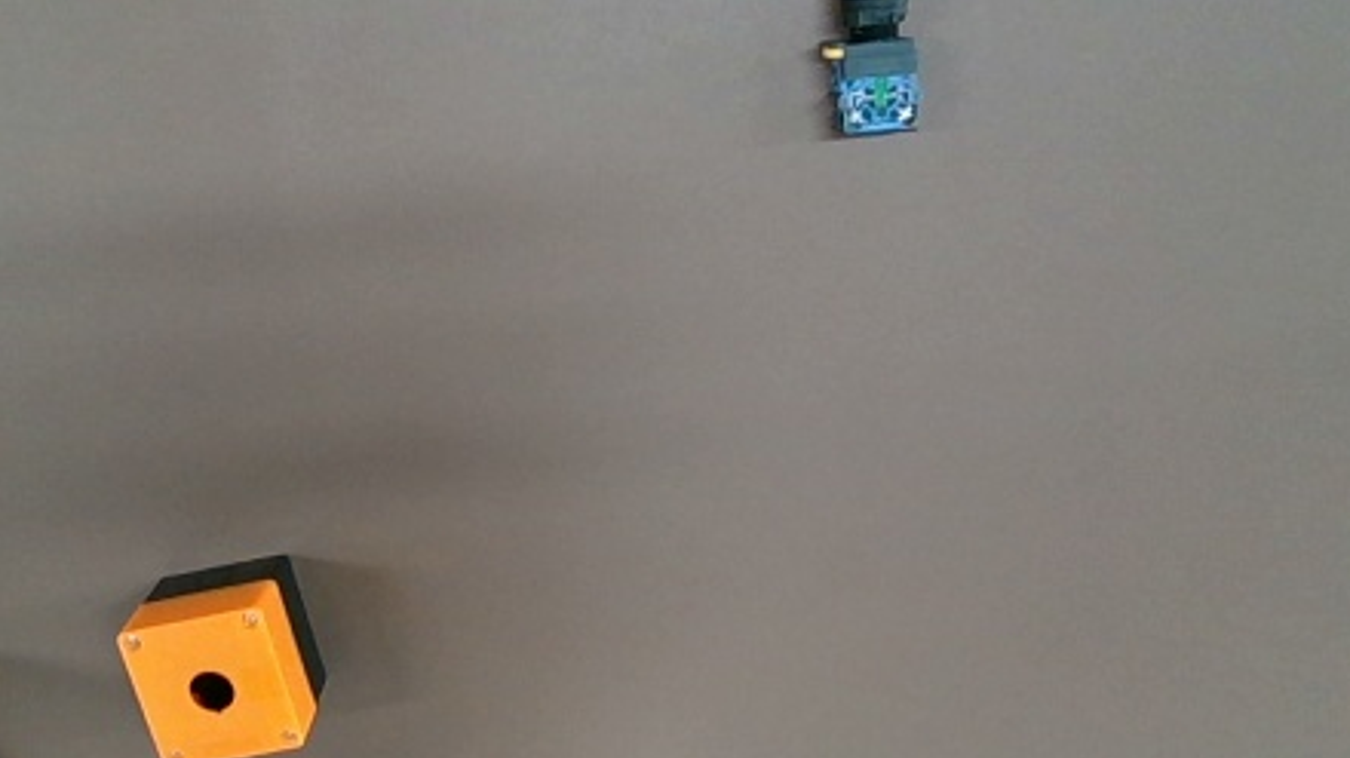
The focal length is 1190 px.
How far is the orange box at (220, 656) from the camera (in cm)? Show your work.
Physical span ≈ 9.7 cm
Opposite edges: (195, 573), (250, 755)
Span in the image = √((250 − 195)² + (755 − 573)²) = 190 px
Distance from the camera = focal length × physical span ÷ span in the image = 1190 × 9.7 ÷ 190 = 60.8 cm
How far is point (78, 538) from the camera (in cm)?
60.7
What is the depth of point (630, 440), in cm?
59.4
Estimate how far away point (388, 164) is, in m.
0.548
